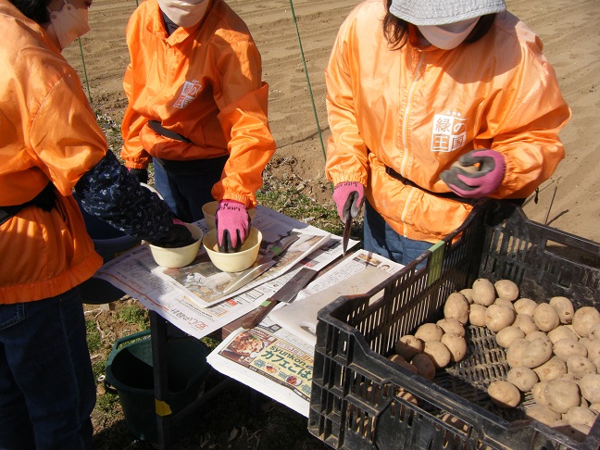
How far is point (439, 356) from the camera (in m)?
1.861
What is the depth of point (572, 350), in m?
1.893
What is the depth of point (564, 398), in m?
1.704
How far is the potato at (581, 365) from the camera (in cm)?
181.3
